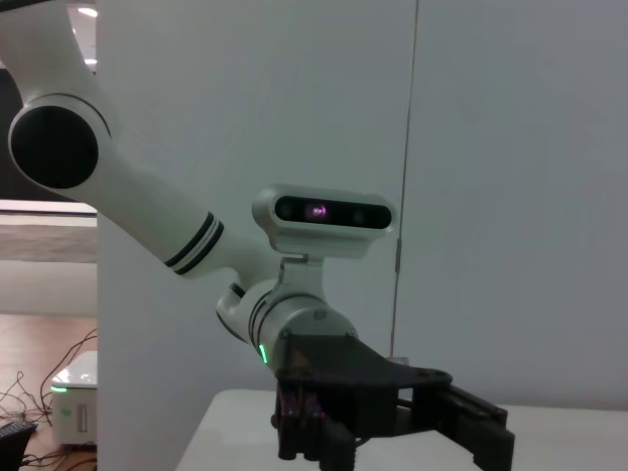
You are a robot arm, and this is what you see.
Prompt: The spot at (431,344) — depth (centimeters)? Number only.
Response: 76.9

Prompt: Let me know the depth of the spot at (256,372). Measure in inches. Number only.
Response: 30.7

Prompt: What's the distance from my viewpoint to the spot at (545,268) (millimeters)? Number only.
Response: 751

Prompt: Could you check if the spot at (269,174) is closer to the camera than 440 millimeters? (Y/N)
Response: N

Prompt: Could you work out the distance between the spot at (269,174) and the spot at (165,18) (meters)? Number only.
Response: 0.213

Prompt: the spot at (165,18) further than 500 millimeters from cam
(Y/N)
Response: Y

